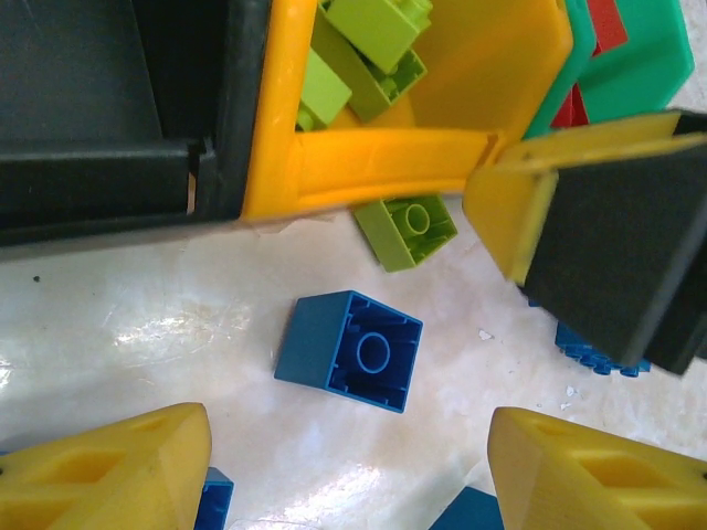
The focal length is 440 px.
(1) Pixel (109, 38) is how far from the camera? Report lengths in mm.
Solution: approximately 145 mm
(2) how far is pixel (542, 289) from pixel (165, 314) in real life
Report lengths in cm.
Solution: approximately 12.0 cm
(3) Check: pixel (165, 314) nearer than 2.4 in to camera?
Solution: no
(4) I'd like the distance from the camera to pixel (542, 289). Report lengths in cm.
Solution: approximately 12.3 cm
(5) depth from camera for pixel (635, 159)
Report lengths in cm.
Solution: approximately 10.1 cm
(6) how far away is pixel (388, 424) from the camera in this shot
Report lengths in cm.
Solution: approximately 18.9 cm
